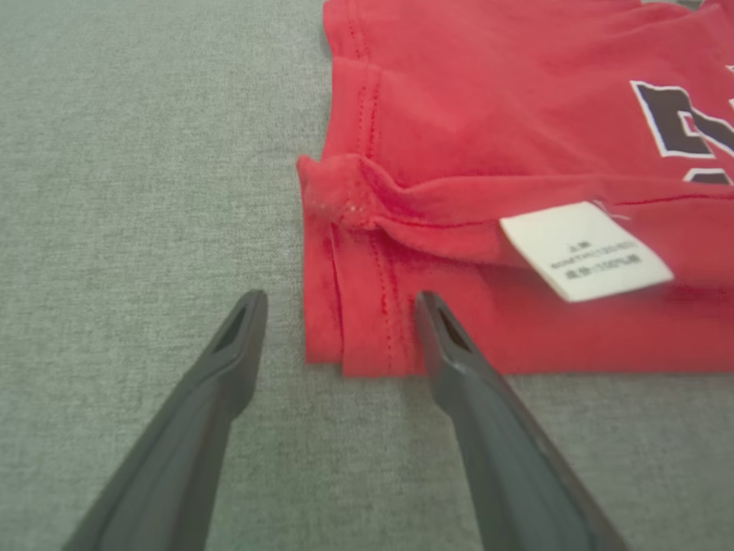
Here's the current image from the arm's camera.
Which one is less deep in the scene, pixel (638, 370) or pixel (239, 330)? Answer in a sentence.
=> The nearer one is pixel (239, 330).
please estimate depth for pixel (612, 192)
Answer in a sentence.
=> Its depth is about 4.9 inches.
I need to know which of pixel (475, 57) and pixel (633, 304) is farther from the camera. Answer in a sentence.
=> The more distant is pixel (475, 57).
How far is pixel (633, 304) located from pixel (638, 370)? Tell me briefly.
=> approx 0.8 inches
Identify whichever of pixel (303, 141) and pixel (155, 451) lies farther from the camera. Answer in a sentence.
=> Pixel (303, 141) is the more distant one.
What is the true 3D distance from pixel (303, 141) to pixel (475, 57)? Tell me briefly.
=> Roughly 3.6 inches in a straight line.
